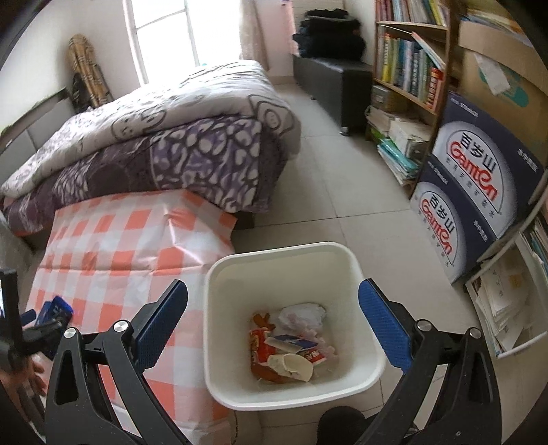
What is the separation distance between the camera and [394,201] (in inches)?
28.15

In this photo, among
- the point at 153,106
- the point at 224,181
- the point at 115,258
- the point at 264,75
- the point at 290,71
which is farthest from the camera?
the point at 290,71

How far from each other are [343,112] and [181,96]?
2.611ft

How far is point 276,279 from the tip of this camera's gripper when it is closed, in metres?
0.24

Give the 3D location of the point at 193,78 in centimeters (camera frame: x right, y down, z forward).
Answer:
(-45.6, -81.9, 91.4)

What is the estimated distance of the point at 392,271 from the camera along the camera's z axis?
54.0 cm

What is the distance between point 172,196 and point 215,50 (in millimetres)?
2279

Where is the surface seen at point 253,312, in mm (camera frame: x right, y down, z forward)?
(-48, 205, 459)

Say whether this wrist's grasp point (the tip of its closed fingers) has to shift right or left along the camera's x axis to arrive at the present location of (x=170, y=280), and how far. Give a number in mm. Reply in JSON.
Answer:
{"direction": "left", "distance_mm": 163}

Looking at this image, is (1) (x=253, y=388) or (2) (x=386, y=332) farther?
(1) (x=253, y=388)

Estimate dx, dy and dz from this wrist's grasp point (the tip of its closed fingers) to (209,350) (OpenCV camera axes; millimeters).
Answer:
(-83, 123, 94)

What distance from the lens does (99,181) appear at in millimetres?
443

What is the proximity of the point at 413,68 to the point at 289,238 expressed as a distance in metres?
0.82

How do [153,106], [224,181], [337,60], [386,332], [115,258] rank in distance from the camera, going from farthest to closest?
[337,60]
[153,106]
[224,181]
[115,258]
[386,332]

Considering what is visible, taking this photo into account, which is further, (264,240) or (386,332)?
(264,240)

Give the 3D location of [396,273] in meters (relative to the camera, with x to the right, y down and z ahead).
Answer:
(0.358, 0.145, 0.534)

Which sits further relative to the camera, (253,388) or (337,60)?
(337,60)

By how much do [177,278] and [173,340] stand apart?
98mm

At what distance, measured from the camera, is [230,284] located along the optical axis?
333 millimetres

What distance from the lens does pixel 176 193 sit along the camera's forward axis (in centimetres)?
45.5

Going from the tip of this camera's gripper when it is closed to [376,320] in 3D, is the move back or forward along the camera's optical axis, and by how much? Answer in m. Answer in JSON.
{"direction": "back", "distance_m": 0.044}

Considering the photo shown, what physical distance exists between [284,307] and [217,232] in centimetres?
22.6

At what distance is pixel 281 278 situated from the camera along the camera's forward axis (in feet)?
1.16

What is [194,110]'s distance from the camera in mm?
445

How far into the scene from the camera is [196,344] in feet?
0.76

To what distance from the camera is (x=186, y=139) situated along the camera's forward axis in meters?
0.43

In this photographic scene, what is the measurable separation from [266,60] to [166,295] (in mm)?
2438
